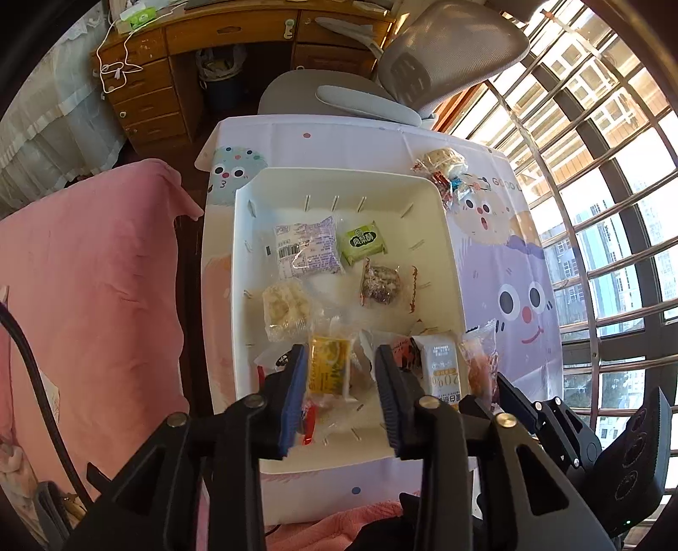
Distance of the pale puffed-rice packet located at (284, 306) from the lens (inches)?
10.4 inches
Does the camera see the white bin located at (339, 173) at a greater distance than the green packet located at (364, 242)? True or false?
false
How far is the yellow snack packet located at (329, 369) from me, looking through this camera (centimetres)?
13.0 centimetres
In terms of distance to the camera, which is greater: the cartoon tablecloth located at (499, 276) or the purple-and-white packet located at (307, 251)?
the cartoon tablecloth
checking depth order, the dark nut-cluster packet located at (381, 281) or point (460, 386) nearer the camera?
point (460, 386)
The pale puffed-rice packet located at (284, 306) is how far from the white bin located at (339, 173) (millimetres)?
163 millimetres
